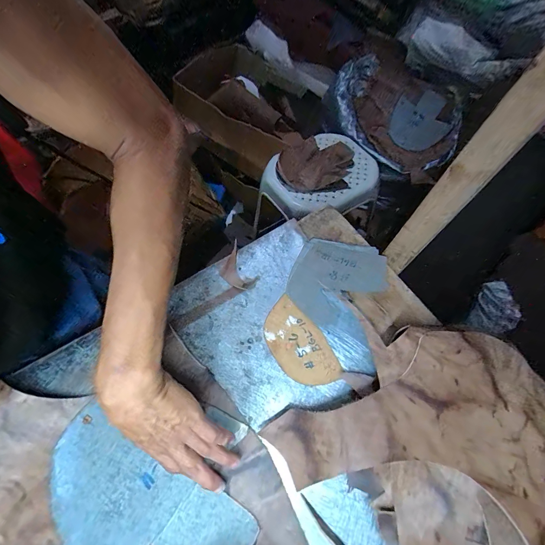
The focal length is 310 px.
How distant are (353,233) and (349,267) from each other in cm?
6.5

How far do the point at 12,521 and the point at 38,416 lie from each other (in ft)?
0.337

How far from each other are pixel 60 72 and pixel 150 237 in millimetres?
129

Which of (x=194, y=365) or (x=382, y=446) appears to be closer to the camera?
(x=382, y=446)

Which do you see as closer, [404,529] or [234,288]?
[404,529]

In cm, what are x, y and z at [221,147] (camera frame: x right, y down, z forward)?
(-22.1, -54.4, 136.2)

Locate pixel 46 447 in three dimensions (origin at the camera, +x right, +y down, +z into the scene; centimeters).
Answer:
(-26.1, 20.2, 36.0)

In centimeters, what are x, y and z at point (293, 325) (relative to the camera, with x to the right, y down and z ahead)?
(3.0, 7.3, 43.4)

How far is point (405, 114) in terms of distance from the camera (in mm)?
1106

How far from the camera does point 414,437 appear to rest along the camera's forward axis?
0.322 metres

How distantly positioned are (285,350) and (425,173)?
84.0cm

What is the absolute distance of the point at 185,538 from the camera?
334mm

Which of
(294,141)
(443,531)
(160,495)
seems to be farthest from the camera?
(294,141)

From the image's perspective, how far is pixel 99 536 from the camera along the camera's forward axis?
329mm

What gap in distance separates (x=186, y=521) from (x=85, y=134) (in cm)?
39.2

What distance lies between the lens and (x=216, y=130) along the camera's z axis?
1.325m

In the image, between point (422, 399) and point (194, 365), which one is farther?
point (194, 365)

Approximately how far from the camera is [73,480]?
0.350 metres

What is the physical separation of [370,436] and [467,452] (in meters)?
0.097

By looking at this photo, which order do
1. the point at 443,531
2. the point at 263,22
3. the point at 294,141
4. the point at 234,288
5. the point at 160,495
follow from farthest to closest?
the point at 263,22
the point at 294,141
the point at 234,288
the point at 160,495
the point at 443,531

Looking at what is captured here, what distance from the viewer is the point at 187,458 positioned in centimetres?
32.2

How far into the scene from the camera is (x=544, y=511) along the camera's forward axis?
0.295m

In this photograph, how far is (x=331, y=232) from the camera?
0.497 m
